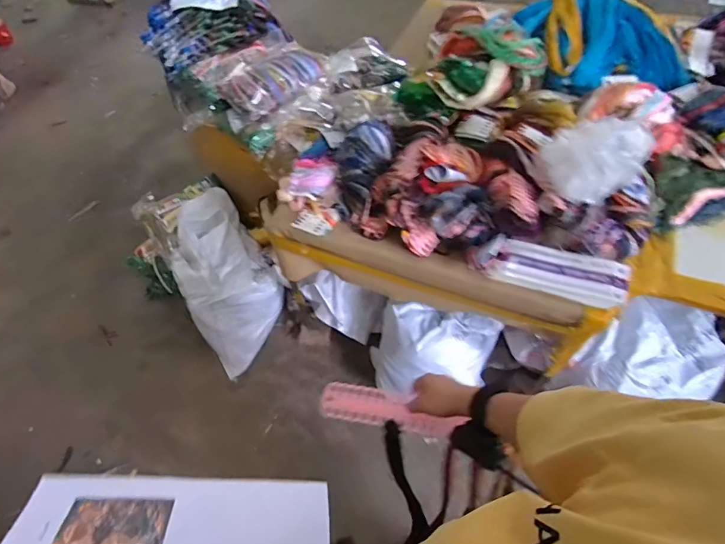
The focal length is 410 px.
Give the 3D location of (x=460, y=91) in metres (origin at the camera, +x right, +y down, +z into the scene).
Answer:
(0.259, -0.478, 1.106)

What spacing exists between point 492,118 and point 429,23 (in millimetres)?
725

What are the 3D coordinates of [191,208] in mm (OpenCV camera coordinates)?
(-580, -214, 1369)

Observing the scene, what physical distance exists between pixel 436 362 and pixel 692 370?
26.20 inches

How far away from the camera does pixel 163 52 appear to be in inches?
53.19

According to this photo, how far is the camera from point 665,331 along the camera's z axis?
111.9 cm

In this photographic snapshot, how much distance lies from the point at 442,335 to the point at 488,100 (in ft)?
2.21

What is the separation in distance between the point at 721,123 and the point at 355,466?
1407mm

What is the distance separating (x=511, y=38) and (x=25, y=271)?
2055mm

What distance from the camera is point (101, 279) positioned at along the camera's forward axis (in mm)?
1749

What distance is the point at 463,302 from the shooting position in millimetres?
1011

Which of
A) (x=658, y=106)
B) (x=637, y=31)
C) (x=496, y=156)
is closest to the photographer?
(x=496, y=156)

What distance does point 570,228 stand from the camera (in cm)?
88.0

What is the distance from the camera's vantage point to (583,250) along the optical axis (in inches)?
34.96

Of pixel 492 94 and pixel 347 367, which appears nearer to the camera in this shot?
pixel 492 94

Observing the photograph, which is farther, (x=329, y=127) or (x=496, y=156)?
(x=329, y=127)

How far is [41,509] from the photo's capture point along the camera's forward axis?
37.6 centimetres

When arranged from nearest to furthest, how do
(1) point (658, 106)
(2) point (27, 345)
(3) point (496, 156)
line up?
(3) point (496, 156)
(1) point (658, 106)
(2) point (27, 345)

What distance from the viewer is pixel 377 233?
3.401ft

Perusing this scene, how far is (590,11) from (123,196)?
7.081ft

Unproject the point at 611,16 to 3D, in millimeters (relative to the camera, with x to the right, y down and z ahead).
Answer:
(704, -723, 1205)

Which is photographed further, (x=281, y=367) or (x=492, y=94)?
(x=281, y=367)

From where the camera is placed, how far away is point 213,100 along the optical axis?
4.175 ft
